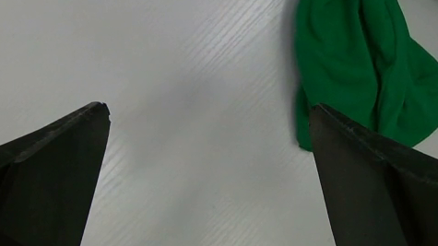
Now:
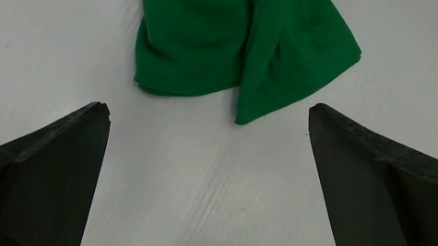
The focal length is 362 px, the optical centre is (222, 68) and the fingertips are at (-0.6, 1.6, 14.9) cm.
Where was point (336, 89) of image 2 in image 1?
out of view
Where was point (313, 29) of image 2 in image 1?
[424, 82]
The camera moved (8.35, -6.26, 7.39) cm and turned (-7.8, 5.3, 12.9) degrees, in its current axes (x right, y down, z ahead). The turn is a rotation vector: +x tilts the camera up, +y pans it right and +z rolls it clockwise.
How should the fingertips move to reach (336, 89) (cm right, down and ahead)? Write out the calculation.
Match in image 1: out of view, so can't triangulate
Depth ≈ 28.3 cm
Right of the camera = (x - centre x) × depth / focal length = (336 - 222) × 28.3 / 362 = 8.9 cm
Down from the camera = (y - centre y) × depth / focal length = (89 - 68) × 28.3 / 362 = 1.6 cm
From the fingertips = (right, down, depth) - fingertips = (8.9, 1.6, 28.3) - (-0.6, 1.6, 14.9) = (9.5, 0.0, 13.4) cm
Would the fingertips close on that exact spot? no
